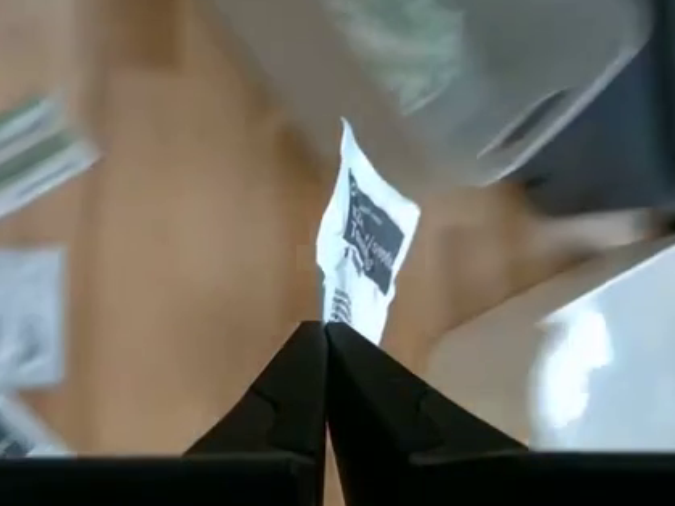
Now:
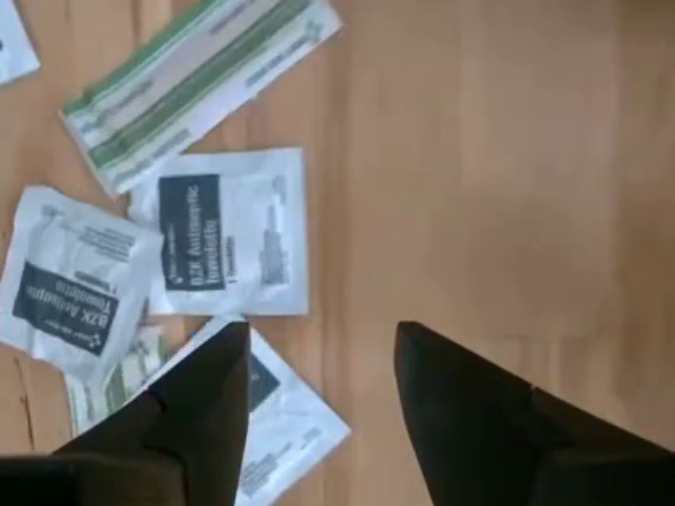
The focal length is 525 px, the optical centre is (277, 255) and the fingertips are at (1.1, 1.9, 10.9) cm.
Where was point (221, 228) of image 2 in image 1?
out of view
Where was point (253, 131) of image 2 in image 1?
[21, 231]
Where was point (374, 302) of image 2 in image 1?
[119, 372]
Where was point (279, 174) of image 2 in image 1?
[41, 270]
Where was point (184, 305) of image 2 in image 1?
out of view
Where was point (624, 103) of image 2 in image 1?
[283, 232]
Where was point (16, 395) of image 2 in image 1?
out of view
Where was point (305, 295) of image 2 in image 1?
[59, 369]
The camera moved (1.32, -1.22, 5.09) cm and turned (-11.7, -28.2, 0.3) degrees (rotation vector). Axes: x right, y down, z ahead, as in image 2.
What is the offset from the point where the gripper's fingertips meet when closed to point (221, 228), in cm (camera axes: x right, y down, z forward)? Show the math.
In image 1: out of view, so can't triangulate
Depth by eye ≈ 16.2 cm
Right of the camera = (x - centre x) × depth / focal length = (221 - 277) × 16.2 / 525 = -1.7 cm
Down from the camera = (y - centre y) × depth / focal length = (228 - 255) × 16.2 / 525 = -0.8 cm
From the fingertips = (right, down, depth) - fingertips = (-1.7, -0.8, 16.2) - (1.1, 1.9, 10.9) = (-2.8, -2.7, 5.3) cm
Would the fingertips close on that exact spot? no
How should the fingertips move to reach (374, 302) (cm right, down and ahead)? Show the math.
In image 1: (119, 372)
Lens distortion: small
Corrected for the turn = (119, 372) rotated by (11.7, 28.2, -0.3) degrees = (385, 260)
Disparity in y = 260 - 302 = -42 px
Pixels from centre = 260 - 255 = 5 px
Depth = (focal length × move down - pixels from centre × move ahead) / disparity = (525 × (-1.22) - 5 × 5.09) / (-42) = (-640.5 - 25.45) / (-42) = -665.95 / (-42) = 15.9 cm
Right of the camera = (x - centre x) × depth / focal length = (374 - 277) × 15.9 / 525 = 2.9 cm
Down from the camera = (y - centre y) × depth / focal length = (302 - 255) × 15.9 / 525 = 1.4 cm
From the fingertips = (right, down, depth) - fingertips = (2.9, 1.4, 15.9) - (1.1, 1.9, 10.9) = (1.8, -0.5, 5.0) cm
Would the fingertips close on that exact spot? no
